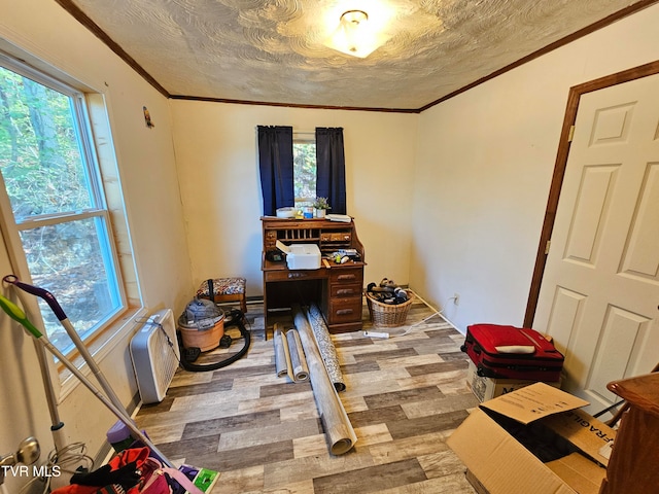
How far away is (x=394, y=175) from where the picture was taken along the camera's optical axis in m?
3.39

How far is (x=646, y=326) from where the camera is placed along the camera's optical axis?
1.35 m

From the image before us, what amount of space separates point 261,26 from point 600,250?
2377 mm

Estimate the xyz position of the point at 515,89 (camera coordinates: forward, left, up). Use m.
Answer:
(1.99, -1.43, 1.21)

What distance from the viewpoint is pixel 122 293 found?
1.79 m

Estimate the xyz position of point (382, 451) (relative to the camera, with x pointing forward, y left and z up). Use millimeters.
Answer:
(1491, -305, -1175)

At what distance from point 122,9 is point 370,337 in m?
2.91

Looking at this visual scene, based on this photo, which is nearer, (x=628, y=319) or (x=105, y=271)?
(x=628, y=319)

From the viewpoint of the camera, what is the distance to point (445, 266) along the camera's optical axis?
2939mm

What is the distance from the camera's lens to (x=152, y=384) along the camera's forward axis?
173cm

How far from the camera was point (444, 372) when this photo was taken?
2.13 metres

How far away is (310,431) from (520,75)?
9.51 ft

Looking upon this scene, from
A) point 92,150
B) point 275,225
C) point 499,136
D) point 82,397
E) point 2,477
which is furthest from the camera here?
point 275,225

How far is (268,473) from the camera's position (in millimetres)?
1367

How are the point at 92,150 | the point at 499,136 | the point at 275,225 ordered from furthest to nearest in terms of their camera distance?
the point at 275,225, the point at 499,136, the point at 92,150

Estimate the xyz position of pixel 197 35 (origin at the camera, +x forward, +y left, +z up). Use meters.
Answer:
(1.60, 0.82, 1.31)

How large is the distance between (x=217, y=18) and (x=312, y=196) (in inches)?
77.8

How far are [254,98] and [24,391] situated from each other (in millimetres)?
2794

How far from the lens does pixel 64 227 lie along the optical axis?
1354mm

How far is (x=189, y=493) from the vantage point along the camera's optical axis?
1.12m

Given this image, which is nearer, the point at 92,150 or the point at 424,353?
the point at 92,150

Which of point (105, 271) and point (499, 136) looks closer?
point (105, 271)

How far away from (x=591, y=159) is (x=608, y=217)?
14.3 inches
